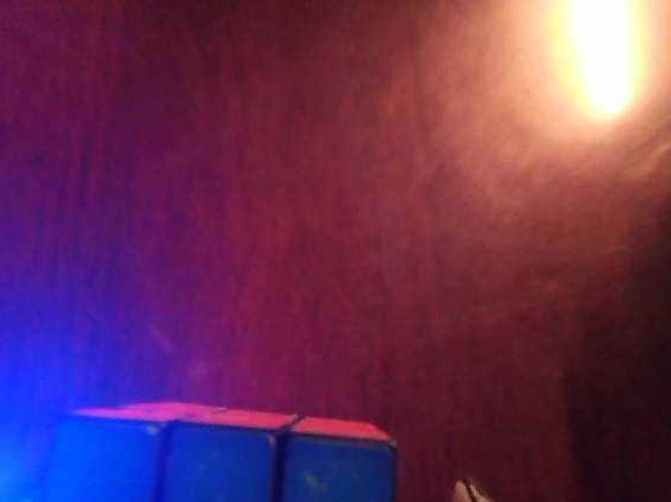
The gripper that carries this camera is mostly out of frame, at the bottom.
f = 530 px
* **sideways alignment to the cube at column 337, row 488:** Right by 0.6 inches
